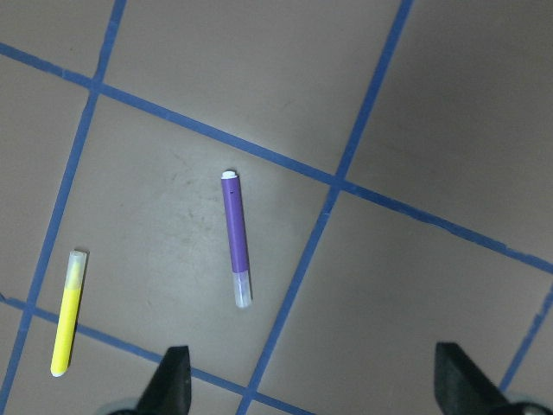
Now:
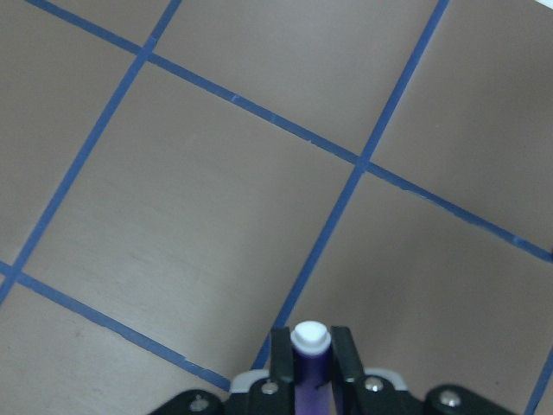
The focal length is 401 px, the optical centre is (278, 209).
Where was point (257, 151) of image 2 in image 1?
out of view
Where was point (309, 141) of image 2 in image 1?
out of view
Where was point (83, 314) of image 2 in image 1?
[406, 213]
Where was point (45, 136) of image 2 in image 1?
[349, 37]
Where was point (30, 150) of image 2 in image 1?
[336, 54]
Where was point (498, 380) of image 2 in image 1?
out of view
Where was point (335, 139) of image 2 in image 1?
out of view
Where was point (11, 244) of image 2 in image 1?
[330, 154]
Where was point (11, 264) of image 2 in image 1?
[333, 173]
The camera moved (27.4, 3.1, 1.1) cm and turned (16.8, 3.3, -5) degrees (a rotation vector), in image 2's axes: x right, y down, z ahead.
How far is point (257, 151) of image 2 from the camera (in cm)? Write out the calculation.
In image 1: out of view, so can't triangulate
Depth by eye: about 38.8 cm
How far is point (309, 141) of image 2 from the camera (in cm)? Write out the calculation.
In image 1: out of view, so can't triangulate
Depth by eye: about 39.1 cm
